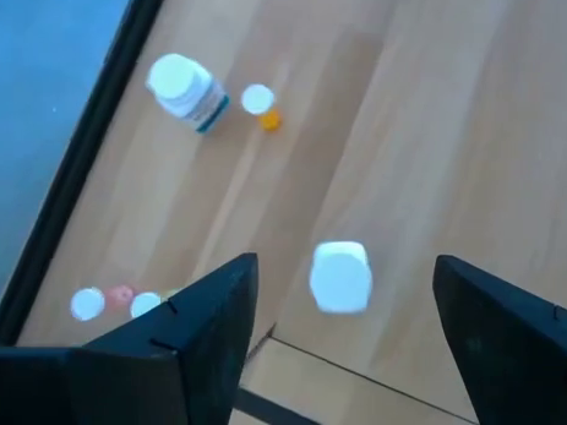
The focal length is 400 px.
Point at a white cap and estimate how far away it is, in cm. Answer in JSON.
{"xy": [341, 276], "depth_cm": 25.8}
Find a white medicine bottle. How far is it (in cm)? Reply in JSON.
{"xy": [189, 92], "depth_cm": 33.5}
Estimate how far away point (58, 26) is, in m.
1.36
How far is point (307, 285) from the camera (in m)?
0.34
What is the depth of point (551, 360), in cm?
6.0
